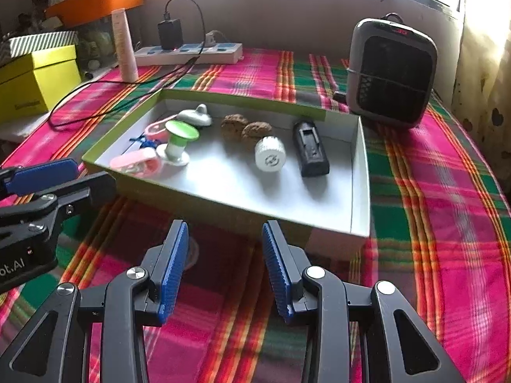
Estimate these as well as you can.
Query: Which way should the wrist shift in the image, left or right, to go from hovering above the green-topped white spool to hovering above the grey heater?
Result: right
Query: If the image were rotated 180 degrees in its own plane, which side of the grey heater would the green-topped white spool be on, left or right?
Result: right
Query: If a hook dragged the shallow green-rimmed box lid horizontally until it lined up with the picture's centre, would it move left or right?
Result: left
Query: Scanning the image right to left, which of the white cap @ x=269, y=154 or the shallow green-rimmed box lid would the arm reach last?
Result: the white cap
